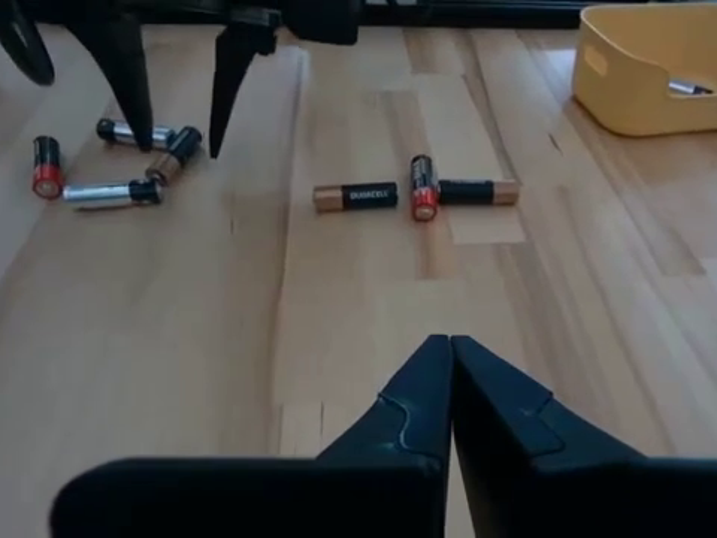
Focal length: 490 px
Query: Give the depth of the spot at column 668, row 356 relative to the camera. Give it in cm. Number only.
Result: 21.6
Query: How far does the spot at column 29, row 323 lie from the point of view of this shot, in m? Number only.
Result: 0.236
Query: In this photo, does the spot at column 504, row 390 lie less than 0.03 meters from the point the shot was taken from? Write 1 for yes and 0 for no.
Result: 0
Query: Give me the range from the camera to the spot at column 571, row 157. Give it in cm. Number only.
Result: 32.6
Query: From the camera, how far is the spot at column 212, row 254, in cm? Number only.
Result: 26.6
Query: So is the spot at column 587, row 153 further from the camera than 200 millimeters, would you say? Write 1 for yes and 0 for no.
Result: 1
